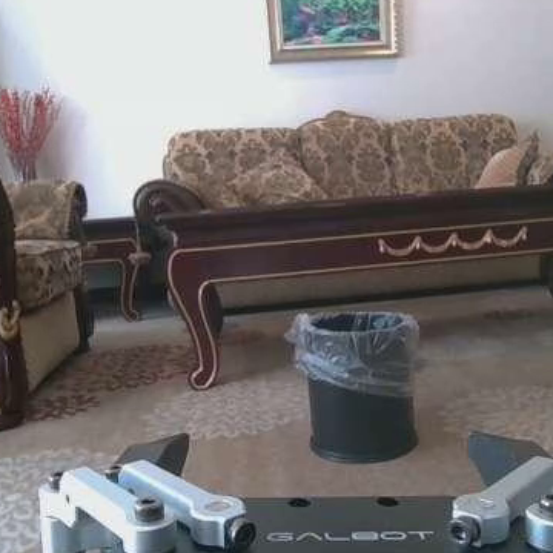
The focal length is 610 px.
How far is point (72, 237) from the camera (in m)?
2.199
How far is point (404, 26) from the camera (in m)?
3.699
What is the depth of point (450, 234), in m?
1.782
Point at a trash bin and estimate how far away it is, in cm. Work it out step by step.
Location: (355, 358)
Endpoints: (309, 387), (412, 387)
Size in pixels = 412 - 309 = 103 px
Actual size ~ 19.9 cm
Distance = focal length * actual size / size in pixels = 610 * 19.9 / 103 = 117.9 cm
